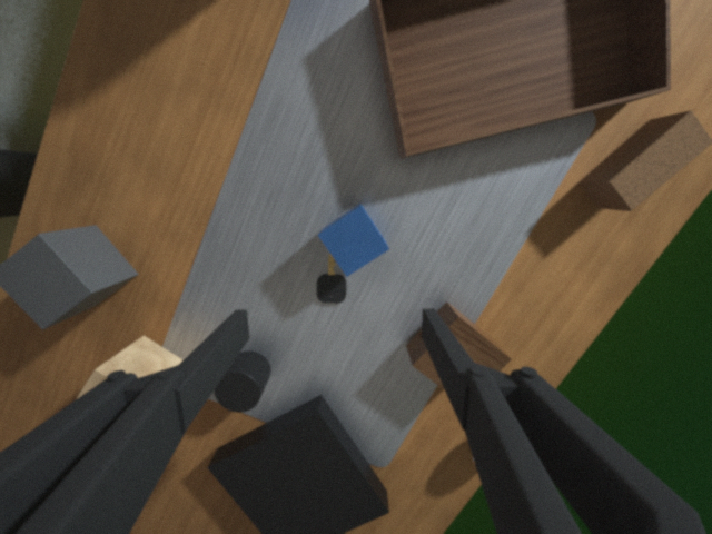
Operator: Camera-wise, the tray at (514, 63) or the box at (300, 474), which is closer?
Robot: the tray
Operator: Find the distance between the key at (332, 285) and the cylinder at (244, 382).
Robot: 10.9cm
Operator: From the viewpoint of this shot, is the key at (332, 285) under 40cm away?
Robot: yes
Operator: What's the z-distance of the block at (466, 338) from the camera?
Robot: 26.7cm
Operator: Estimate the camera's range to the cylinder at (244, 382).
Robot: 27.6cm
